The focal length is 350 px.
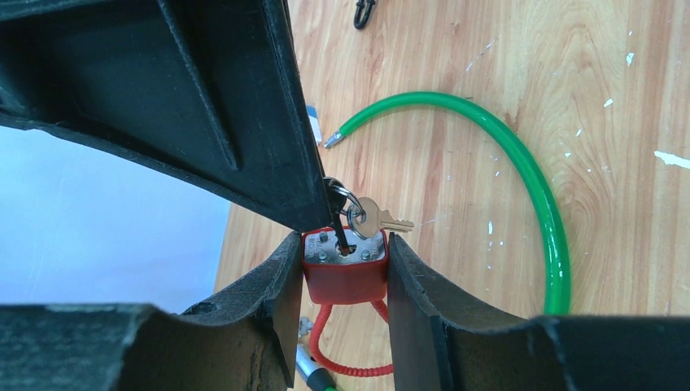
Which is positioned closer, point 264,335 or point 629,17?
point 264,335

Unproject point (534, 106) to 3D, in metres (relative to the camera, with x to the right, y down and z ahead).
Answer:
(0.123, -0.062, 0.235)

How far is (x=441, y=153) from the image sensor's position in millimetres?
288

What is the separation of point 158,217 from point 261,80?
566 mm

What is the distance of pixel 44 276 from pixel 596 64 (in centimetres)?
66.9

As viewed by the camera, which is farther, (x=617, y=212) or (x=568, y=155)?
(x=568, y=155)

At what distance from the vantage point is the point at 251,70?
91mm

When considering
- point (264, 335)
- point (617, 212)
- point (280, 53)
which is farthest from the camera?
point (617, 212)

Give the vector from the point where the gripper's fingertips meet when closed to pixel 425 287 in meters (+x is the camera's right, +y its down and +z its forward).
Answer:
(0.020, 0.005, -0.060)

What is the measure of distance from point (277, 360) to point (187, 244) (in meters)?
0.588

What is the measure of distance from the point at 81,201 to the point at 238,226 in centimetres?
22.4

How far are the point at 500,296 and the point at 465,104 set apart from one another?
14.0cm

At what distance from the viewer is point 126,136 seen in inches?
3.57

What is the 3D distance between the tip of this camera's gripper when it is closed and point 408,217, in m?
0.159

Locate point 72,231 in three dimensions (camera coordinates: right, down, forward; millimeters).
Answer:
(-405, 48, 505)

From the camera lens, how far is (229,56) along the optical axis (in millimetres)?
88

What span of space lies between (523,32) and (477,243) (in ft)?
0.508

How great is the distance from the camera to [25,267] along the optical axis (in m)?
0.476

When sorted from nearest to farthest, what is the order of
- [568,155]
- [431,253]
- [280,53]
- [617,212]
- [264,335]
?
[264,335] → [280,53] → [617,212] → [568,155] → [431,253]

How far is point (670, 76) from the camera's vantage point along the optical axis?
0.596 feet

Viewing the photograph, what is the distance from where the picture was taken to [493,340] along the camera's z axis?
4.3cm

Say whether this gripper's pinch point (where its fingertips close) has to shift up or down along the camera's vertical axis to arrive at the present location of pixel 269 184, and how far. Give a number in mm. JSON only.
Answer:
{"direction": "up", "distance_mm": 22}

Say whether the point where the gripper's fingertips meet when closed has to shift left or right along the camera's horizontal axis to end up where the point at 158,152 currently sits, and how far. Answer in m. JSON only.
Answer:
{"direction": "left", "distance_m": 0.051}

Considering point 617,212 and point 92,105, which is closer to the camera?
point 92,105

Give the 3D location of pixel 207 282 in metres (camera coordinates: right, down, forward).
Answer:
(-0.256, 0.148, 0.621)

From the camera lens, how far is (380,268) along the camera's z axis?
13.1 centimetres

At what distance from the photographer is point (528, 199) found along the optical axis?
22.5 centimetres
